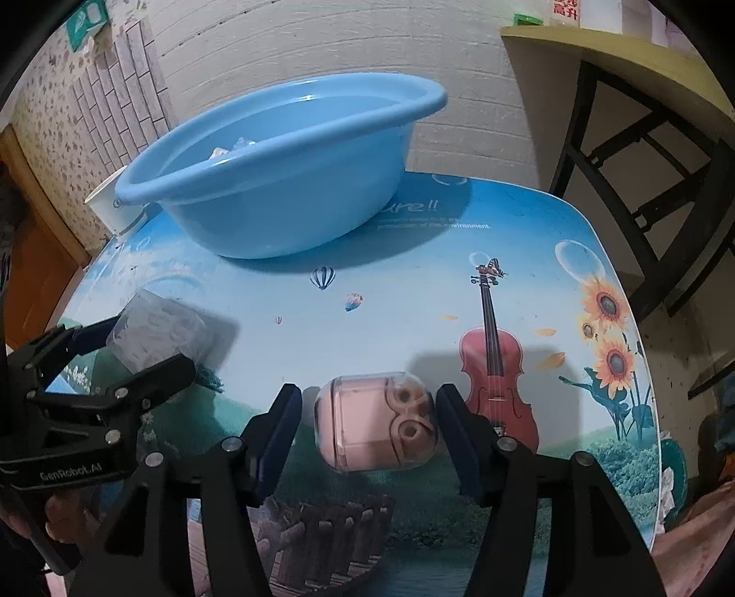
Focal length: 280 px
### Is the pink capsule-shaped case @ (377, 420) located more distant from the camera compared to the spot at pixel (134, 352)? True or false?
false

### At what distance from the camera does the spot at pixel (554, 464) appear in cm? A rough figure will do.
6 cm

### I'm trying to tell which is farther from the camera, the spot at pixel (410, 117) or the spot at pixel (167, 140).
the spot at pixel (167, 140)

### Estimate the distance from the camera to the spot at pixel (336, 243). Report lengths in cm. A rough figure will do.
19 cm

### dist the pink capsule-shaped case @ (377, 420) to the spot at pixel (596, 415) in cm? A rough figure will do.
12 cm

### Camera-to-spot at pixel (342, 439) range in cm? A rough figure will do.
10 cm

